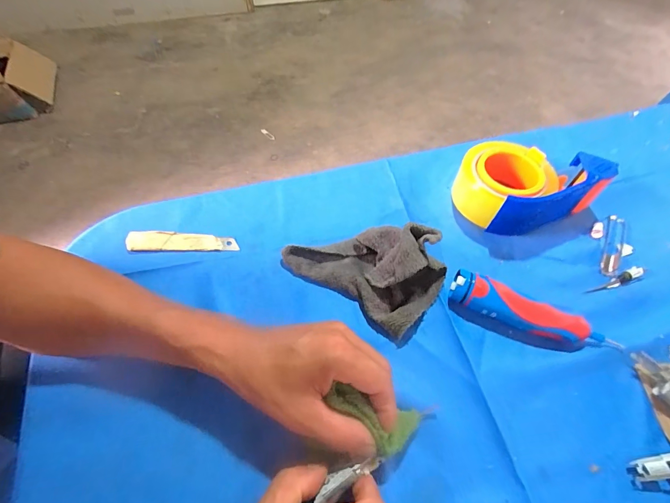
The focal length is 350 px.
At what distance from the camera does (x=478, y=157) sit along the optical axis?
393 millimetres

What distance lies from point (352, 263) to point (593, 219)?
0.303 m

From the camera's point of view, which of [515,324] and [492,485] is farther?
[515,324]

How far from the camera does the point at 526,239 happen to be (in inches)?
15.55

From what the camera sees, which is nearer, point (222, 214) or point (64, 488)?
point (64, 488)

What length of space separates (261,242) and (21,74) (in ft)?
5.463

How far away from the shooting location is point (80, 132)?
1.357 metres

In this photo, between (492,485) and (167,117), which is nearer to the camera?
(492,485)

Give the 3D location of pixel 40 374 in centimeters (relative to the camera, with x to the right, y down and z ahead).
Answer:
(-25.6, 10.7, 30.0)

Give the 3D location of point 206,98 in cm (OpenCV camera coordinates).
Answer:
(-54.3, -64.8, 146.4)

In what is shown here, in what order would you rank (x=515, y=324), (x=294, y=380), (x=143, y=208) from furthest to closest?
(x=143, y=208) → (x=515, y=324) → (x=294, y=380)

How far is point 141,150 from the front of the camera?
1.353 m

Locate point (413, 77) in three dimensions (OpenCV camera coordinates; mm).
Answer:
(356, -784, 1557)

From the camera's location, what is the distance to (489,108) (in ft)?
4.954

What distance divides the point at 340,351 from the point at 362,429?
6.2 centimetres

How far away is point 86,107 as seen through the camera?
1431mm

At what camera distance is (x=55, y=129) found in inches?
52.56

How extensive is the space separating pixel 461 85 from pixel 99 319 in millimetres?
1669

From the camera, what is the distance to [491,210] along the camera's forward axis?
0.373 m

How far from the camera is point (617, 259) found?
0.384 m

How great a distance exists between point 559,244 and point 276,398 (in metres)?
0.351

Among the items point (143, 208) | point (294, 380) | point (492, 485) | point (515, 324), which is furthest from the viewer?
point (143, 208)

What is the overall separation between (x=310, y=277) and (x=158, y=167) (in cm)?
122.1
